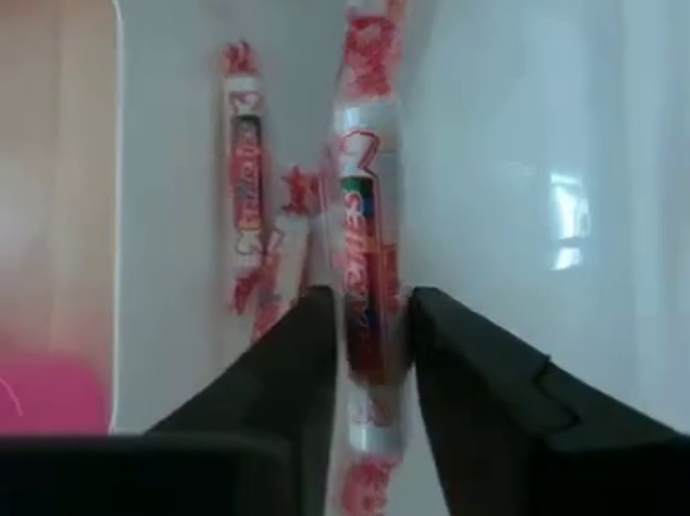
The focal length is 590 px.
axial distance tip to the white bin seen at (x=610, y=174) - 2.4 in
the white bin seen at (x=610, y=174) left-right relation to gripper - Right
